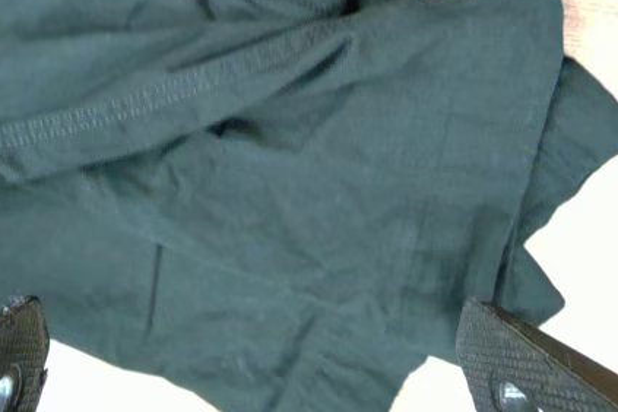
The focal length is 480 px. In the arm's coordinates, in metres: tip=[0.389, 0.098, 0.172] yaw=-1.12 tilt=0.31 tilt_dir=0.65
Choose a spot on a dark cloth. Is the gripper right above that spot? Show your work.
Dark cloth: at (243, 154)
Going straight down, the gripper lands at: (282, 176)
Offset right in the picture ~ -0.021 m
Offset up in the picture ~ 0.011 m
Picture right, in the arm's axes = (cos(yaw), sin(yaw)) = (cos(-1.12), sin(-1.12)) = (0.436, -0.900)
Picture up, in the arm's axes = (-sin(yaw), cos(yaw)) = (0.900, 0.436)
Move = offset right * picture right + offset up * picture up = -0.021 * (0.436, -0.900) + 0.011 * (0.900, 0.436) = (0.001, 0.024) m
Goal = tip + move = (0.389, 0.098) + (0.001, 0.024) = (0.390, 0.122) m
Distance to move = sqrt(0.001**2 + 0.024**2) = 0.024 m
Lined up (within 0.02 m)? 0.024 >= 0.02, so no
